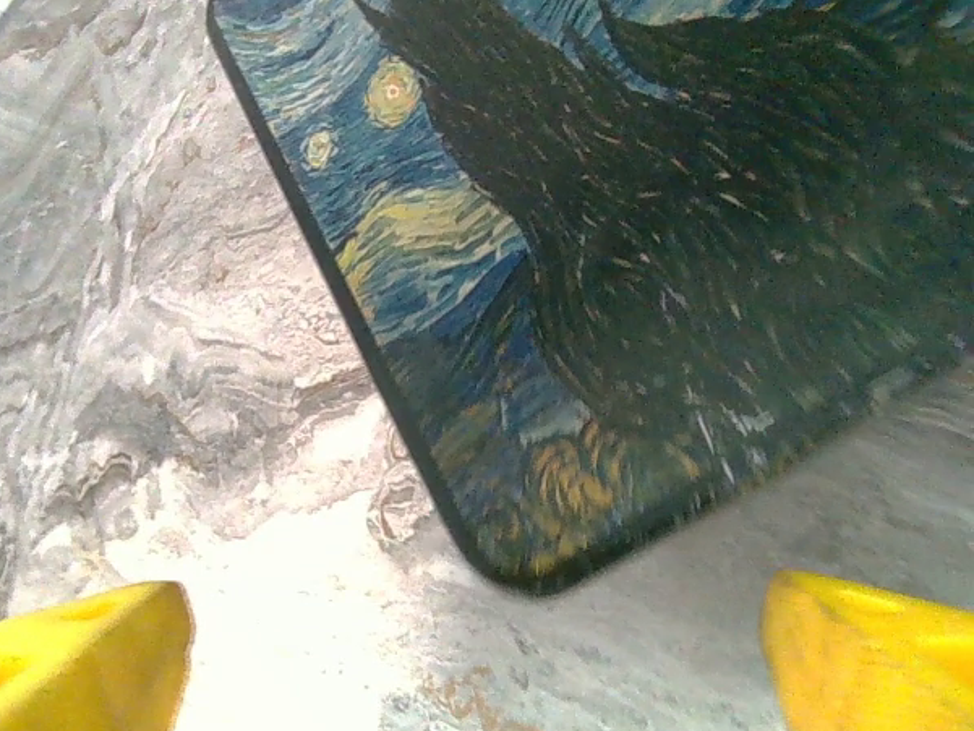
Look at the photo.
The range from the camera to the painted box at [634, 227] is 99 mm.
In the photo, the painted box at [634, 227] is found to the right of the gripper.
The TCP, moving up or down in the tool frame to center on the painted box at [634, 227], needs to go 49 mm up.
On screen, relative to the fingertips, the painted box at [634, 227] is higher.
